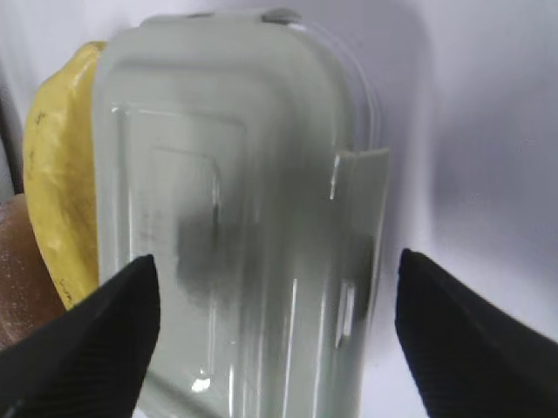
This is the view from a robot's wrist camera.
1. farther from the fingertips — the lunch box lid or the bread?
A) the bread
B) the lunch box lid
A
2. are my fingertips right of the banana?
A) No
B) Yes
B
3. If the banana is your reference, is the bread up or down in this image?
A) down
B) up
A
